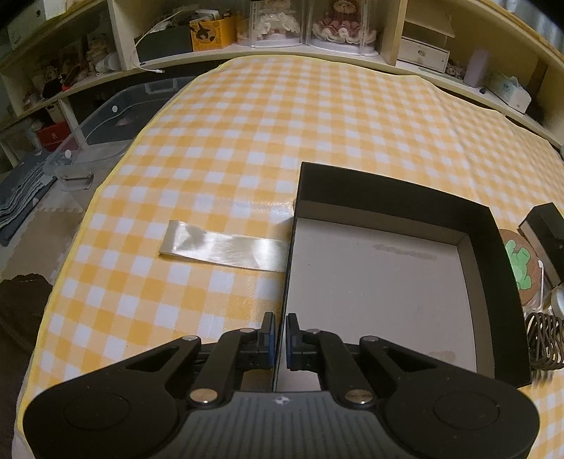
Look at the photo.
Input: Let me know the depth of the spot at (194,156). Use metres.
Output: Somewhere near 0.29 m.
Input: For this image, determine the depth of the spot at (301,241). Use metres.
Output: The camera is 0.24 m from the spot at (301,241).
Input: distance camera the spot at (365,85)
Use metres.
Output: Estimated at 0.41 m.
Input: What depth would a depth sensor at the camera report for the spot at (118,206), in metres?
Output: 0.24 m, roughly.
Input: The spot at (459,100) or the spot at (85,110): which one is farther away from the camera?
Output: Farther: the spot at (85,110)
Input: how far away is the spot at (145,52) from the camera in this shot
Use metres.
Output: Close to 0.50 m.
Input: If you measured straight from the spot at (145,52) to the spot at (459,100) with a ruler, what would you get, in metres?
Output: Estimated: 0.84 m.
